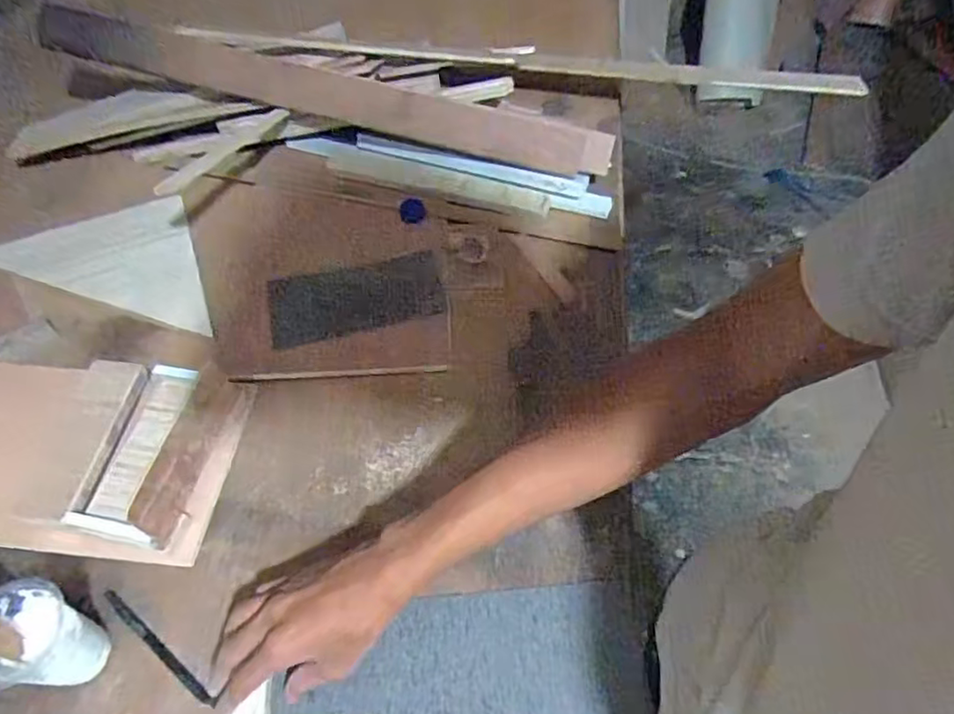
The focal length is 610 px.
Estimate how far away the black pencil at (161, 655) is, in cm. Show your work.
Edges: (104, 593), (215, 705)
True size across the view ≈ 13.0 cm
Apparent size = √((215 - 104)² + (705 - 593)²) = 158 px
Depth = focal length × true size / apparent size = 610 × 13.0 / 158 = 50.2 cm
